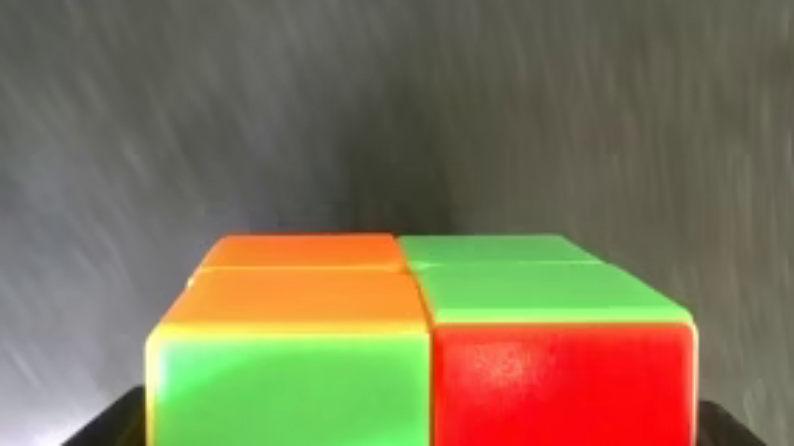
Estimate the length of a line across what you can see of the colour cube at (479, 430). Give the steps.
Real size ≈ 4.7 cm
Endpoints: (150, 430), (694, 430)
Apparent size = 694 - 150 = 544 px
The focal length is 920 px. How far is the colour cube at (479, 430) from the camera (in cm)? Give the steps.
Depth = focal length * real size / apparent size = 920 * 4.7 / 544 = 7.9 cm
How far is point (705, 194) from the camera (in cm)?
18.3
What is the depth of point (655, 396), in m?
0.08
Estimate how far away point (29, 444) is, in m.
0.17
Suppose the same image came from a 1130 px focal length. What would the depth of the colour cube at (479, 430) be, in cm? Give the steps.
Depth = focal length * real size / apparent size = 1130 * 4.7 / 544 = 9.8 cm
